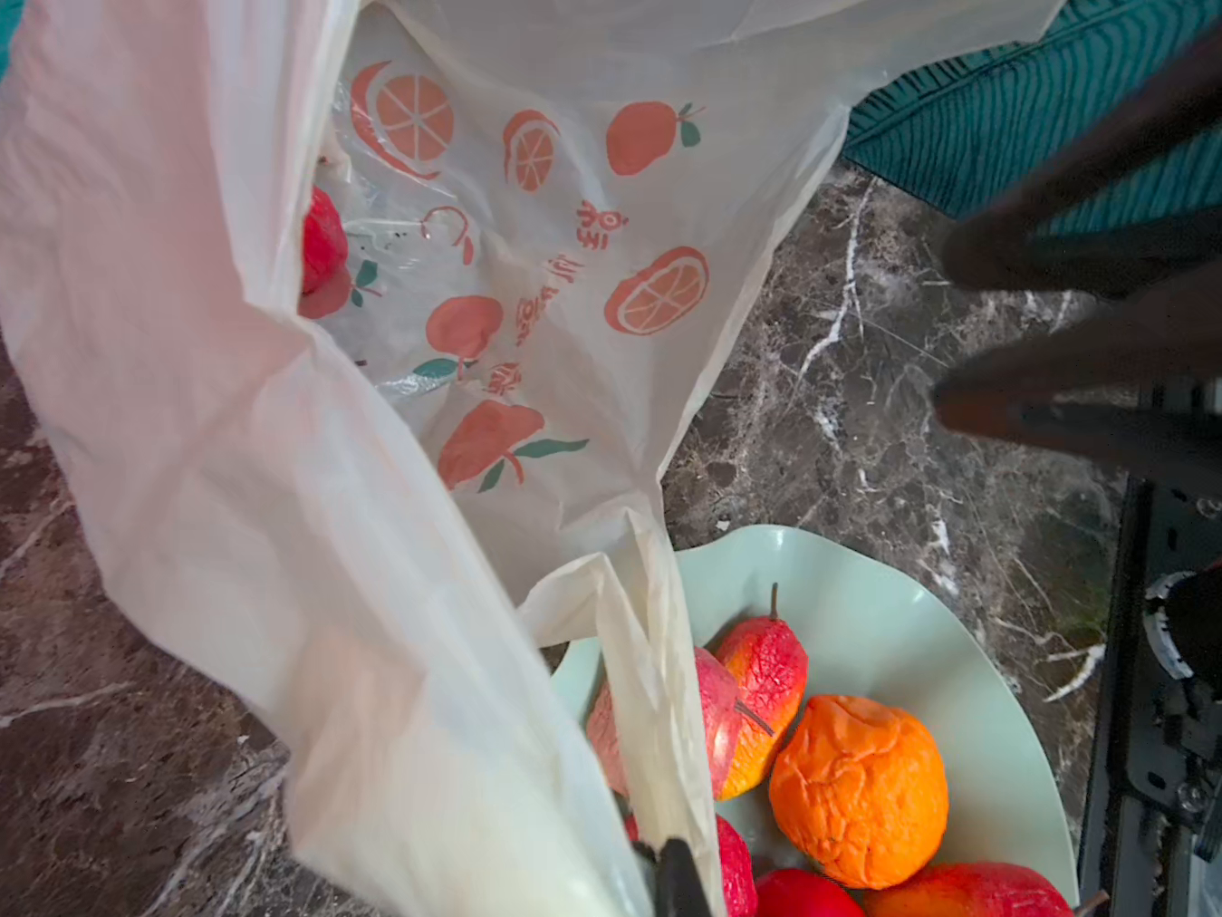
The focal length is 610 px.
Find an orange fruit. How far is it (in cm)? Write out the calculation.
Location: (857, 779)
Opposite edges: (820, 868), (908, 713)
Size in the image = √((908 − 820)² + (868 − 713)²) = 178 px
Actual size ≈ 6.6 cm
Depth = focal length × actual size ÷ size in the image = 610 × 6.6 ÷ 178 = 22.6 cm
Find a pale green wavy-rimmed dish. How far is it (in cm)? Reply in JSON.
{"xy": [893, 651], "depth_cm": 27.8}
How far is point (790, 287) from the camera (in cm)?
41.0
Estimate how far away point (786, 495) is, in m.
0.349
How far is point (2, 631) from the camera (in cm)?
25.3
